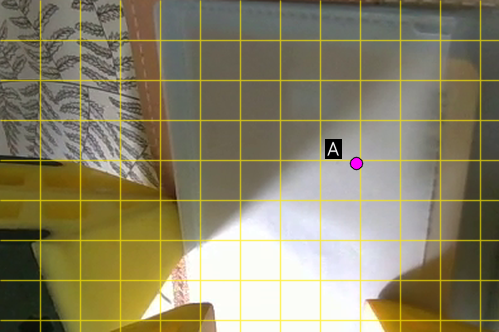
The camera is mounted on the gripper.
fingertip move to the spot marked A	right by 0.5 inches; up by 1.2 inches; forward by 0.3 inches
